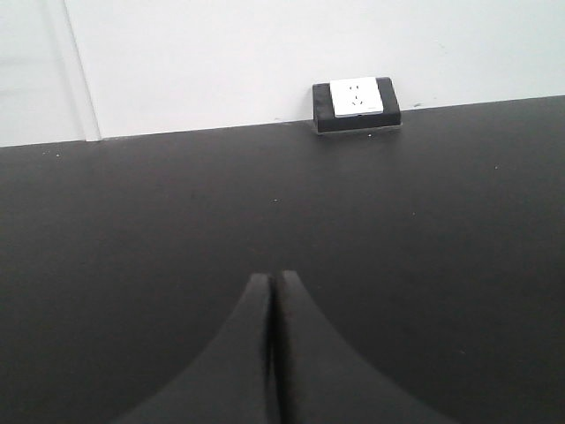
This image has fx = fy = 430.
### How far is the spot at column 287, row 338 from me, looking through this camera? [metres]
Roughly 0.085 metres

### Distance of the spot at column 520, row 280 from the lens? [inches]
Roughly 14.2 inches

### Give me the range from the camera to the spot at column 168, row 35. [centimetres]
Roughly 77.9 centimetres

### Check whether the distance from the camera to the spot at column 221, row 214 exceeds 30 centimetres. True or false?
True

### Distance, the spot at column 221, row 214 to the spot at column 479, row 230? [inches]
Roughly 11.1 inches

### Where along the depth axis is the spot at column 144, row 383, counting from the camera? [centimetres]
Roughly 29.4 centimetres

